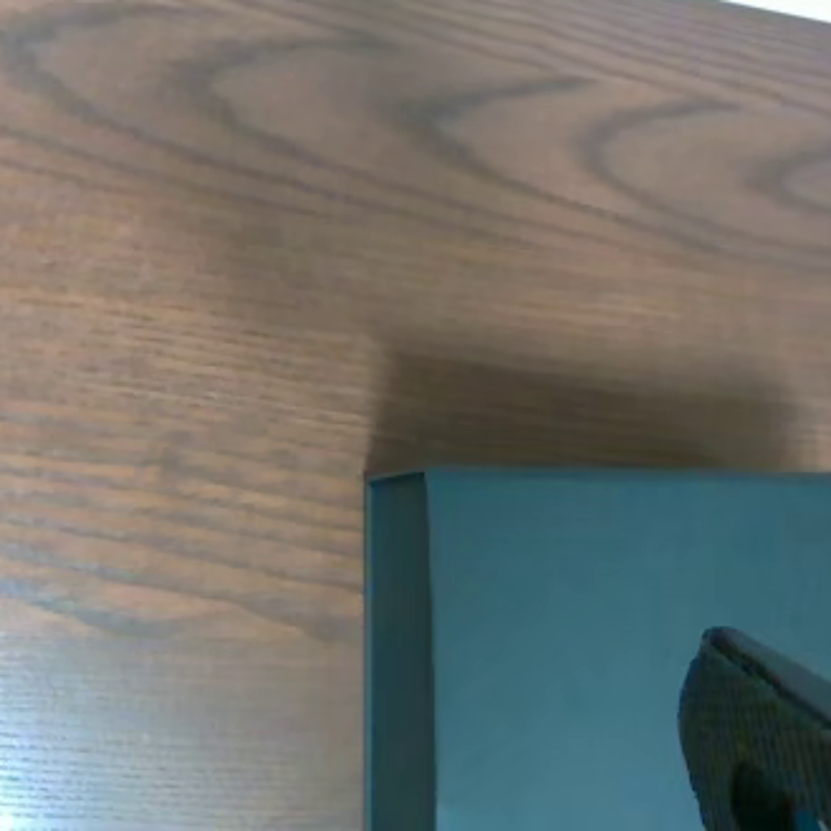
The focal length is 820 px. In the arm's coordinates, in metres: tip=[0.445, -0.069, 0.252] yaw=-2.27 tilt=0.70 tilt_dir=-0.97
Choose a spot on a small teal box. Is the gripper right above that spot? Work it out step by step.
Small teal box: pixel (556, 577)
Spot straight below the gripper: (162, 582)
Offset right in the picture ≈ 0.132 m
Offset up in the picture ≈ 0.005 m
Picture right, in the arm's axes = (cos(yaw), sin(yaw)) = (cos(-2.27), sin(-2.27)) = (-0.644, -0.765)
Picture up, in the arm's axes = (-sin(yaw), cos(yaw)) = (0.765, -0.644)
Move = offset right * picture right + offset up * picture up = 0.132 * (-0.644, -0.765) + 0.005 * (0.765, -0.644) = (-0.081, -0.104) m
Target = tip + move = (0.445, -0.069) + (-0.081, -0.104) = (0.364, -0.173) m
Distance to move = sqrt((-0.081)^2 + (-0.104)^2) = 0.132 m
Lined up (within 0.02 m)? 0.132 >= 0.02, so no
